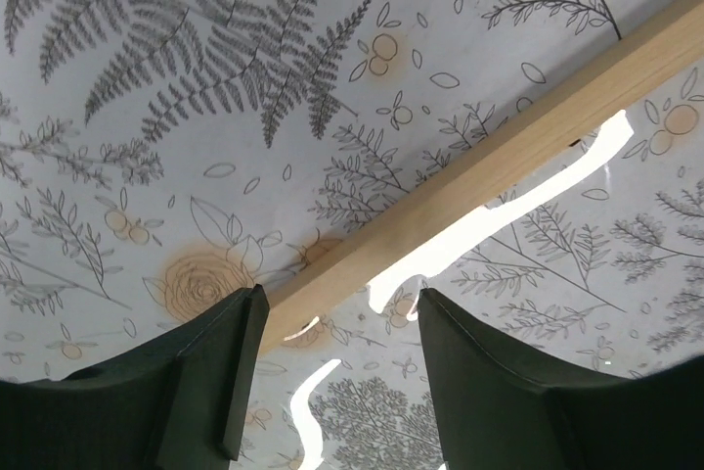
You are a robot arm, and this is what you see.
Query: The thin wooden rail @ (686, 29): how far in front of the fingers, along the direction the hand points (centimetres)?
Result: About 5.7 centimetres
Query: Left or right of the gripper: the thin wooden rail @ (686, 29)?
Result: Right
